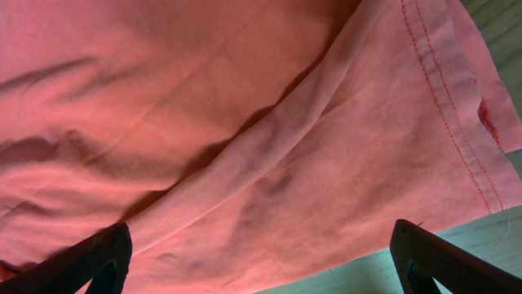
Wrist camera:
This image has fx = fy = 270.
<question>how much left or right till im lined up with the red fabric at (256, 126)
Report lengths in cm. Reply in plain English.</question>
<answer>The lateral shift required before the jaws line up with the red fabric at (256, 126) is 0.2cm left.</answer>
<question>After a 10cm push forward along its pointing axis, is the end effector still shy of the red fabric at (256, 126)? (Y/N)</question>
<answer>N</answer>
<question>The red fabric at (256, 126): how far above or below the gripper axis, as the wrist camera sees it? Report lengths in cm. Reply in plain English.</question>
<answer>In gripper coordinates, the vertical delta from the gripper's pointing axis to the red fabric at (256, 126) is 1.2cm up.</answer>
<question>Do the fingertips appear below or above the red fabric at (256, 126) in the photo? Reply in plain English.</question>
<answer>In the photo, the fingertips are below the red fabric at (256, 126).</answer>
